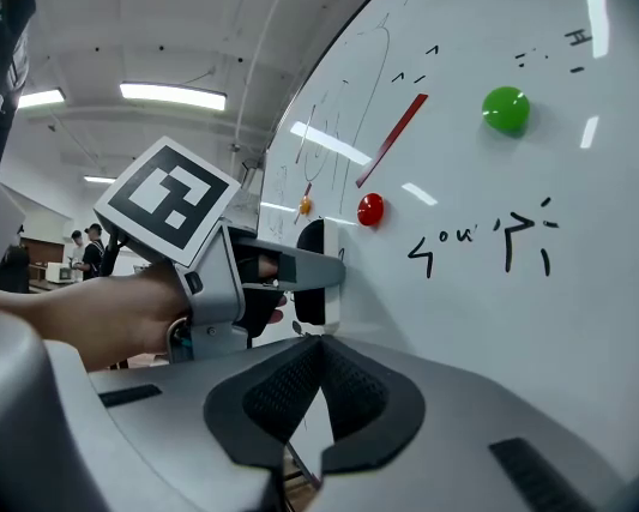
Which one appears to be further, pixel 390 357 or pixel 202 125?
pixel 202 125

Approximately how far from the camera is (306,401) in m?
0.092

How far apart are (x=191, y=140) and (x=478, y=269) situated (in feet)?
12.676

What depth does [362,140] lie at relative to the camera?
17.5cm

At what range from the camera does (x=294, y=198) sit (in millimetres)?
339

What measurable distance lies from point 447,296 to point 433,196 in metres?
0.067

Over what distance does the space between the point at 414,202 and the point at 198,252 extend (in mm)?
144

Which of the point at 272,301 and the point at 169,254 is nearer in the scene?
the point at 169,254

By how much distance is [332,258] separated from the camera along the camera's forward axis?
0.541 feet

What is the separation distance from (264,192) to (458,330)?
66.6 centimetres

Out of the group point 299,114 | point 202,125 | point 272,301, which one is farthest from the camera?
point 202,125

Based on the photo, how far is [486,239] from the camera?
78 mm

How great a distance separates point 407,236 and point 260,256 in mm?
107

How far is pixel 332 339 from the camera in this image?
10.1 cm

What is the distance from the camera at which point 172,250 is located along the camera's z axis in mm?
77

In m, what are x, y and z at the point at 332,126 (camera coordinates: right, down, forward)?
(0.019, -0.195, 0.235)

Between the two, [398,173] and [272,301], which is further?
[272,301]

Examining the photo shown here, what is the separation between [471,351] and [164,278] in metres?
0.187

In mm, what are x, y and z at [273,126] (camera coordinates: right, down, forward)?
(-669, -1874, 2238)

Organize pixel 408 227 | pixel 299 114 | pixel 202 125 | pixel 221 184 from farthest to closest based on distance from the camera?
pixel 202 125, pixel 299 114, pixel 408 227, pixel 221 184

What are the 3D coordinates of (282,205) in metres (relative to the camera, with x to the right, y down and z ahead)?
(-0.086, -0.116, 0.403)

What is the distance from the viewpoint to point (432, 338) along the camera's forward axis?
0.101 m

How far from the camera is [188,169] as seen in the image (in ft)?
0.294
